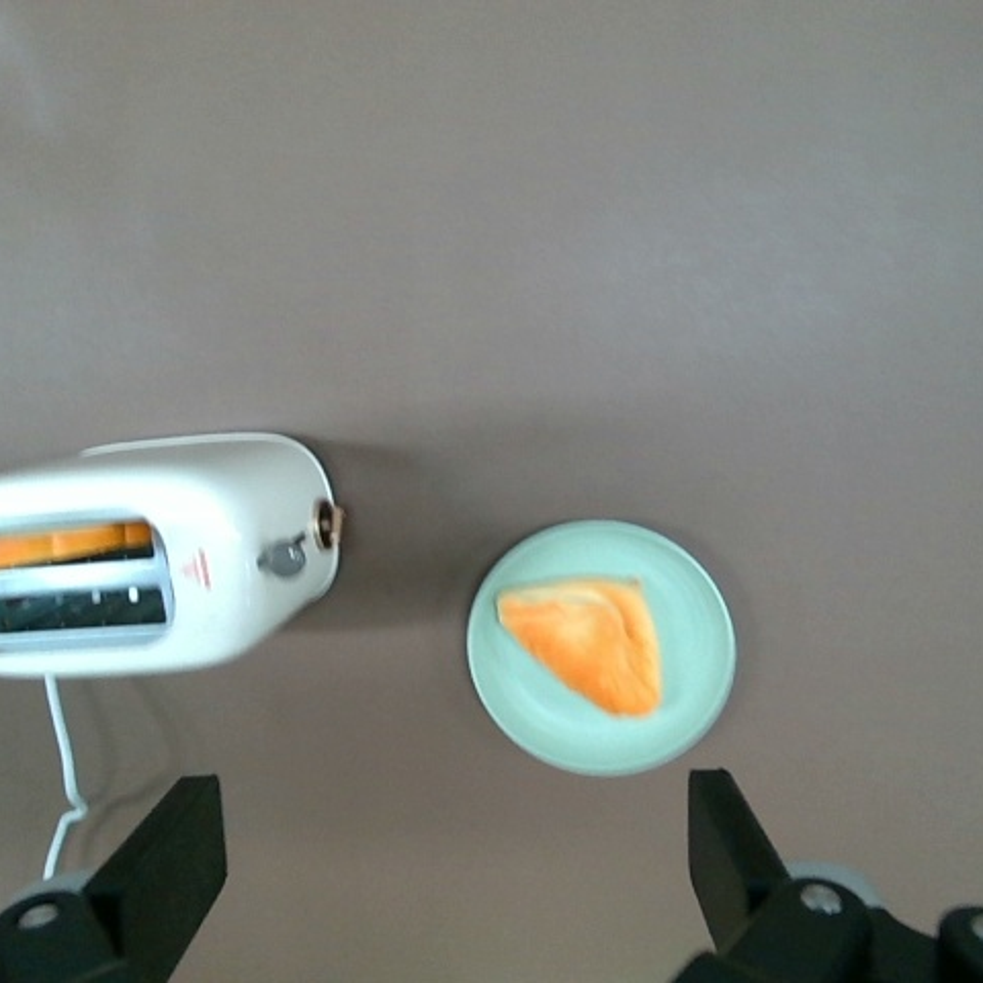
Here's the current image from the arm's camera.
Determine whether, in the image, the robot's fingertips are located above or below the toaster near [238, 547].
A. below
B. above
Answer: A. below
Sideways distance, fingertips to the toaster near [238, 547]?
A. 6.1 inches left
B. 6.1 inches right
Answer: A. 6.1 inches left
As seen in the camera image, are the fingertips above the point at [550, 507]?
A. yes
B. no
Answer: B. no
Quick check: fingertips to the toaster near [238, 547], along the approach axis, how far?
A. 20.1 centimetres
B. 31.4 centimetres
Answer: B. 31.4 centimetres
